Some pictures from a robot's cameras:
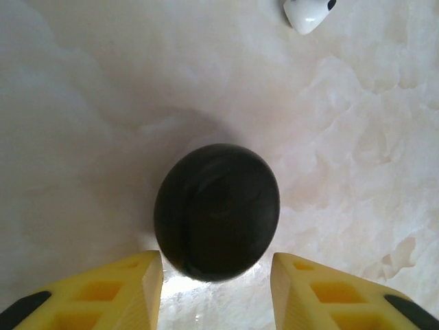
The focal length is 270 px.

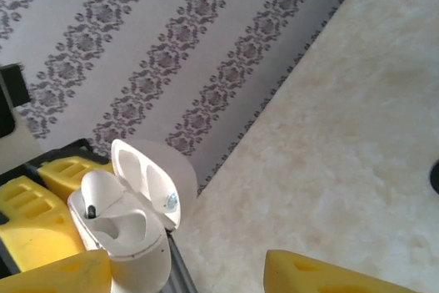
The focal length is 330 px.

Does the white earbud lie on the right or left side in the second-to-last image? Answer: Right.
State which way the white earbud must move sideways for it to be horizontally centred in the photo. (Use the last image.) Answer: Right.
